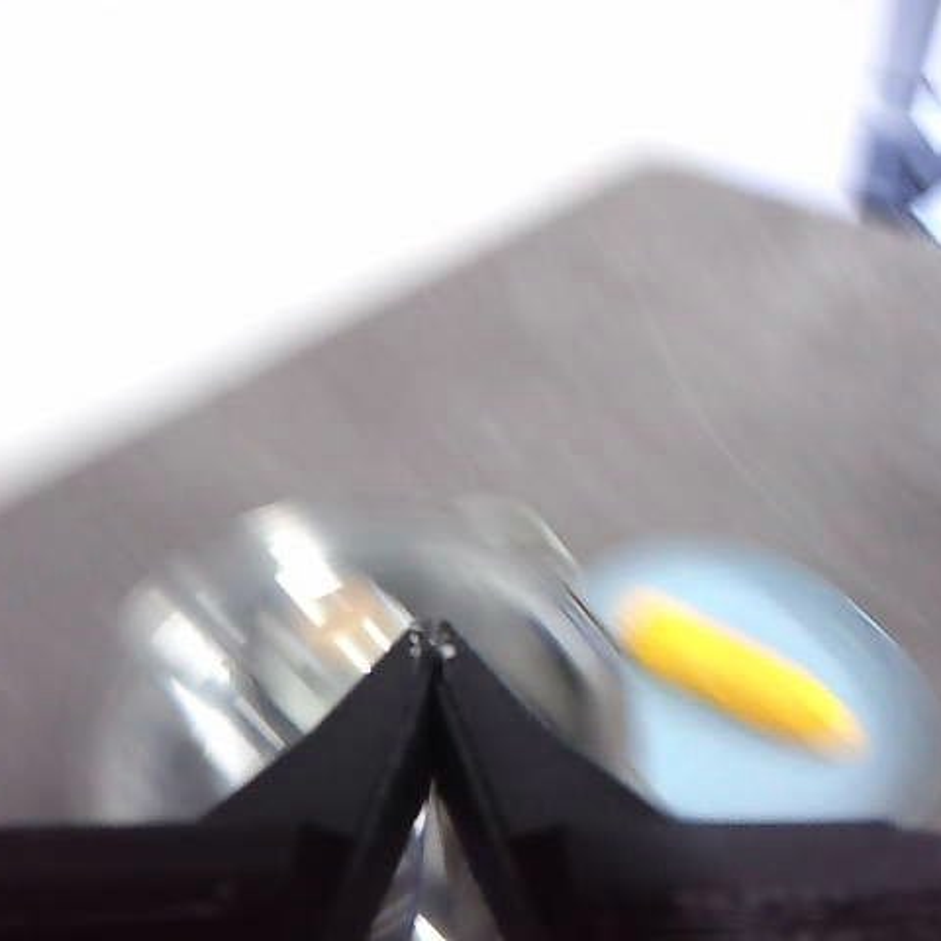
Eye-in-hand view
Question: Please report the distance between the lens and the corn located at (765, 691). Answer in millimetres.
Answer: 512 millimetres

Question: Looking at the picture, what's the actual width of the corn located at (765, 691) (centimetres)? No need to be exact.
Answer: 4 centimetres

